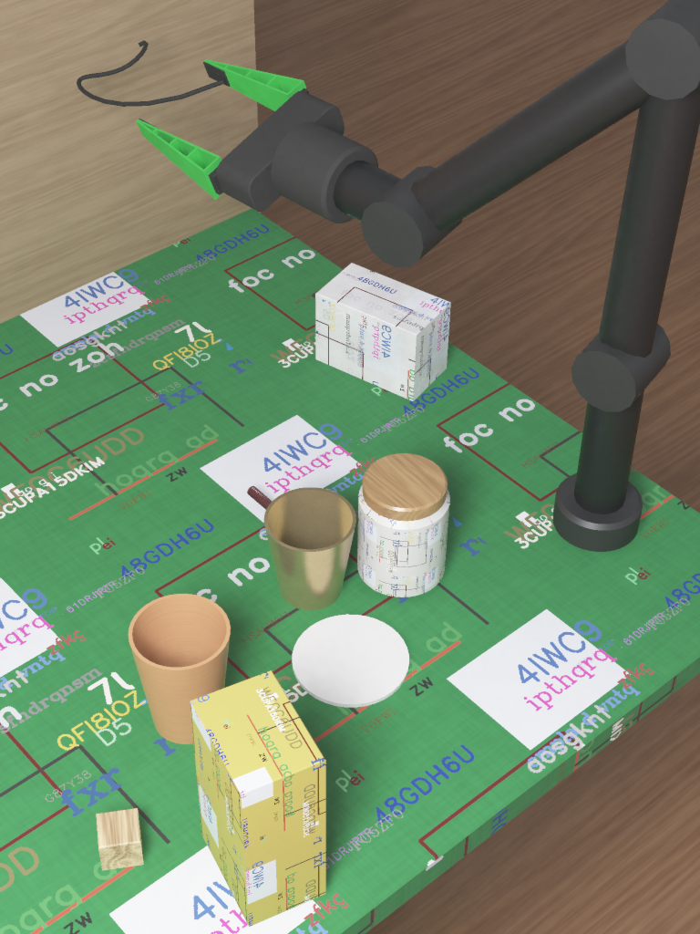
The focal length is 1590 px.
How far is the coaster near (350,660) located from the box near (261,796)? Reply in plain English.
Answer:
The vector from the coaster near (350,660) to the box near (261,796) has a length of 29 cm.
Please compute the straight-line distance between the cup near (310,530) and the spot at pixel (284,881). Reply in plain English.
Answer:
The segment joining the cup near (310,530) and the spot at pixel (284,881) has a length of 35 cm.
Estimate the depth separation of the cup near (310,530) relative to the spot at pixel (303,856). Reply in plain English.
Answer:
The camera's distance to the cup near (310,530) is greater than its distance to the spot at pixel (303,856) by 27 cm.
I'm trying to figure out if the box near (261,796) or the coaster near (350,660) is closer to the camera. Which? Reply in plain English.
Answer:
Between the box near (261,796) and the coaster near (350,660), the one that comes first in depth is the box.
